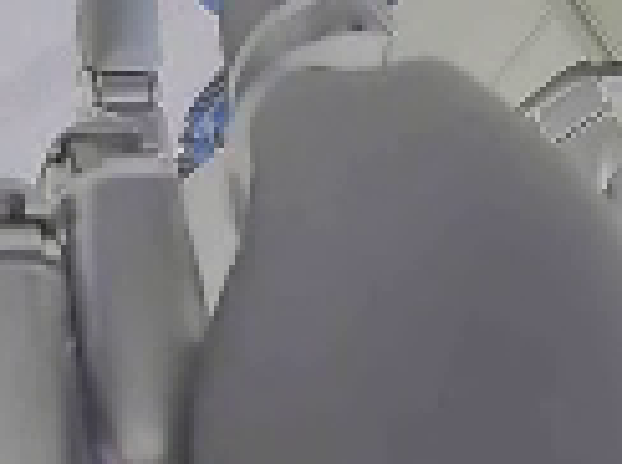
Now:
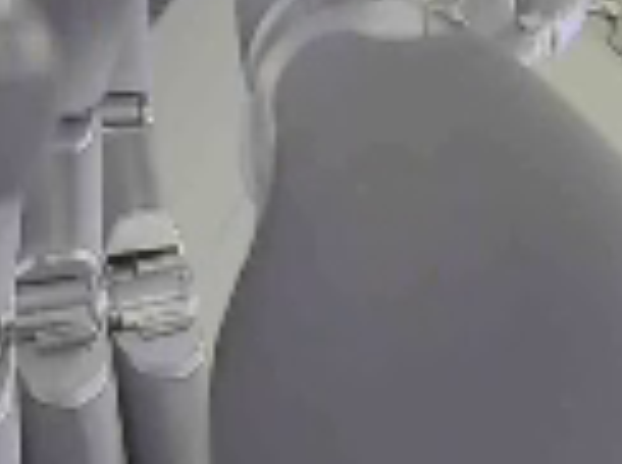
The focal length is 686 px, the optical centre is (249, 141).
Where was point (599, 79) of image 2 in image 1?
out of view
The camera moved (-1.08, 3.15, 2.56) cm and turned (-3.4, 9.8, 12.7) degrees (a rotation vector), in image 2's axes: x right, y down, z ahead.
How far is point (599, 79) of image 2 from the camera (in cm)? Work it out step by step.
In image 1: out of view, so can't triangulate
Depth: about 129.5 cm
